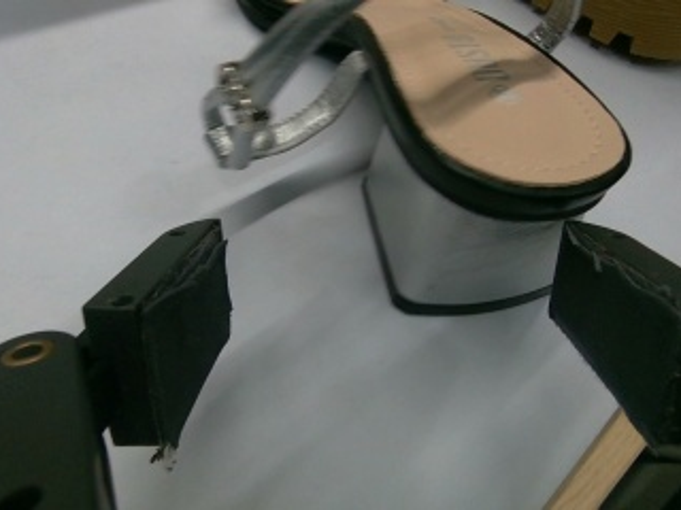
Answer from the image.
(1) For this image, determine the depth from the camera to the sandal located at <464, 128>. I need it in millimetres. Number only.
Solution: 101
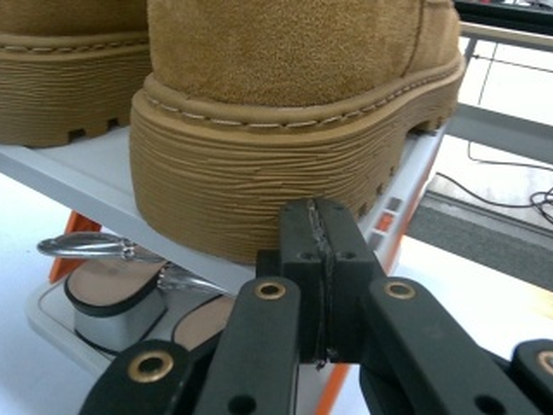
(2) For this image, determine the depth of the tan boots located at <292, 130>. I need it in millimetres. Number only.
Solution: 110
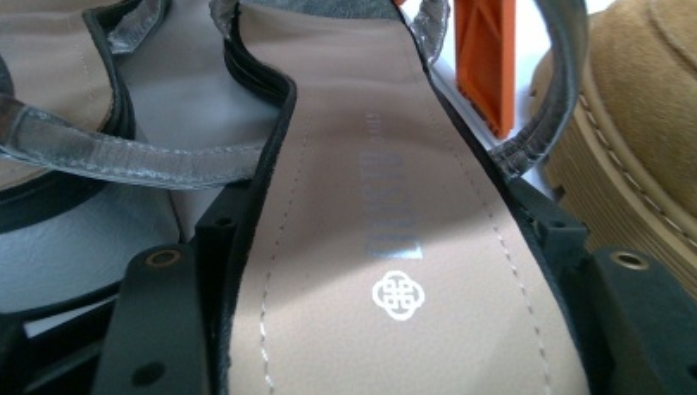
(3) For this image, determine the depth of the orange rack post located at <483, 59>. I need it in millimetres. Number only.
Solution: 160
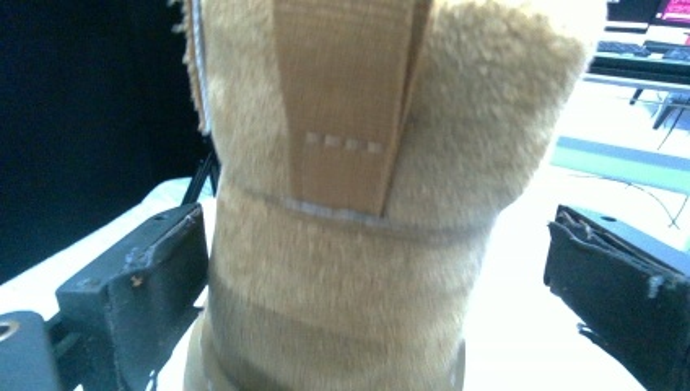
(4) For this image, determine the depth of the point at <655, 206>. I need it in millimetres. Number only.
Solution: 1595
